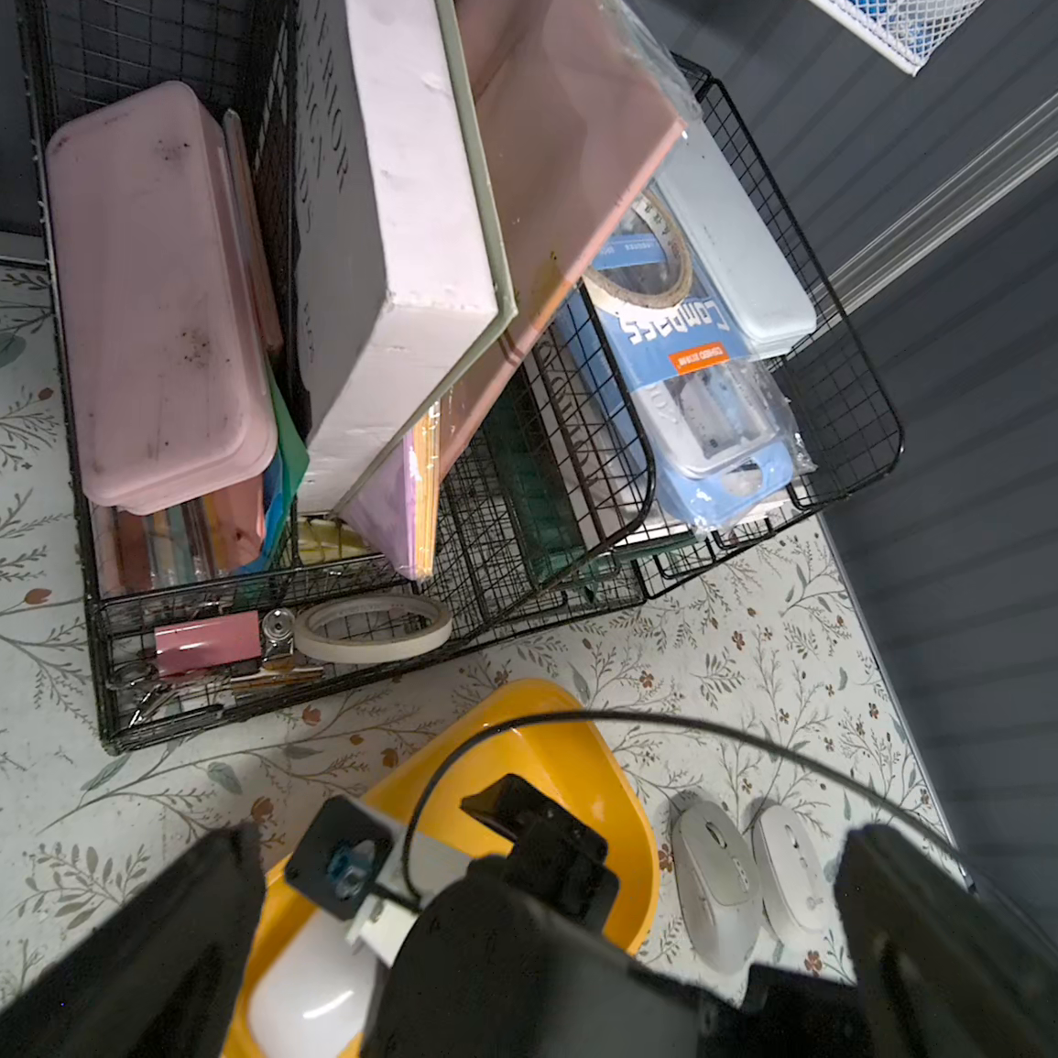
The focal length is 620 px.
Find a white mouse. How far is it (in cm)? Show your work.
Pixel: (716, 868)
Edges: (679, 894), (759, 878)
Size in pixels = √((759 - 679)² + (894 - 878)²) = 82 px
True size ≈ 6.0 cm
Distance = focal length · true size / size in pixels = 620 · 6.0 / 82 = 45.4 cm
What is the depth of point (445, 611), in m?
0.379
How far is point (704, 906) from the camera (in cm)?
43.8
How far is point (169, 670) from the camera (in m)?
0.320
